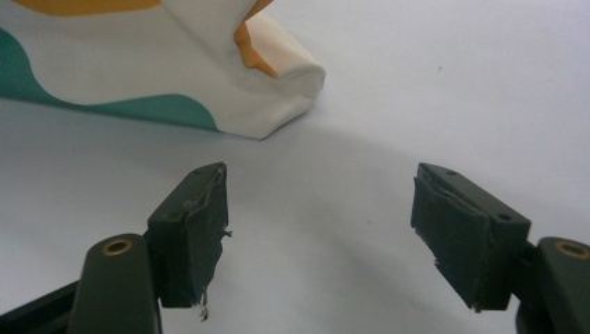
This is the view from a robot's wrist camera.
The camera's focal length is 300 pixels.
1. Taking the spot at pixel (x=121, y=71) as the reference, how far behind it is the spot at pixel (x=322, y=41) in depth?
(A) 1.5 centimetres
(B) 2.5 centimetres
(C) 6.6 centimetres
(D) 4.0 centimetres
(C)
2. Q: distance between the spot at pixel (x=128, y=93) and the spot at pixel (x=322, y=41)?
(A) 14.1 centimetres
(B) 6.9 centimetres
(A)
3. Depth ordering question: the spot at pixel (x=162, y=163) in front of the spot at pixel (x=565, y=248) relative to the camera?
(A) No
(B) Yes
(A)
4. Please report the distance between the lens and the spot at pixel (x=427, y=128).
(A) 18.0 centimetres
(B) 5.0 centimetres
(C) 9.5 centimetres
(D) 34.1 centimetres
(A)
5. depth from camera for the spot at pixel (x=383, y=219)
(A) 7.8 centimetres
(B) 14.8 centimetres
(B)
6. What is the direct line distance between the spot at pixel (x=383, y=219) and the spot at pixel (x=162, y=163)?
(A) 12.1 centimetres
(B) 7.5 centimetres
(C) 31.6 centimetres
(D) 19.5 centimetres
(A)
